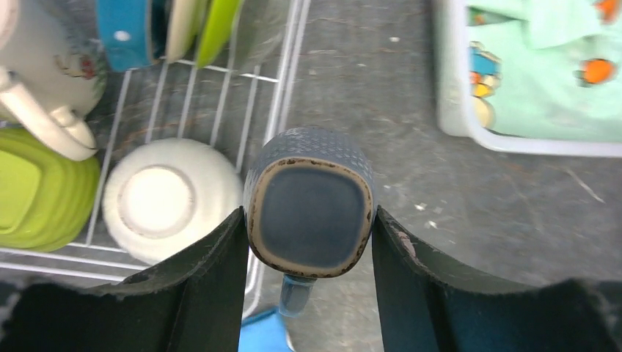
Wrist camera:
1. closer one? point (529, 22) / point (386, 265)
point (386, 265)
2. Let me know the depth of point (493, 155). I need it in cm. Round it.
39 centimeters
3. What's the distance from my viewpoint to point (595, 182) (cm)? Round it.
41 centimeters
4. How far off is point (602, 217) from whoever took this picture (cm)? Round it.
41 centimeters
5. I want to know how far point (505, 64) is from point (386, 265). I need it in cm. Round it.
37 centimeters
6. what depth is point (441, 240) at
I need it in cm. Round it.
37 centimeters
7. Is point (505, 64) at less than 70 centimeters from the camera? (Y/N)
Y
